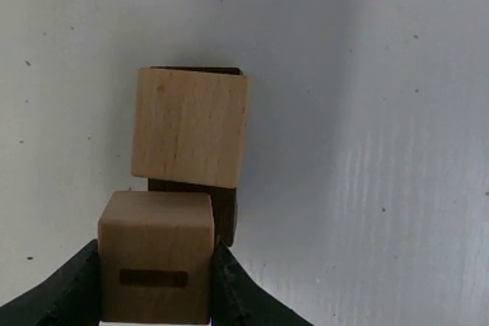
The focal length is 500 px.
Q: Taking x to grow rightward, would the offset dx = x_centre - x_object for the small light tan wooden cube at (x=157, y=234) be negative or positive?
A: positive
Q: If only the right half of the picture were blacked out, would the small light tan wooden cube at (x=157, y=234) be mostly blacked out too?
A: no
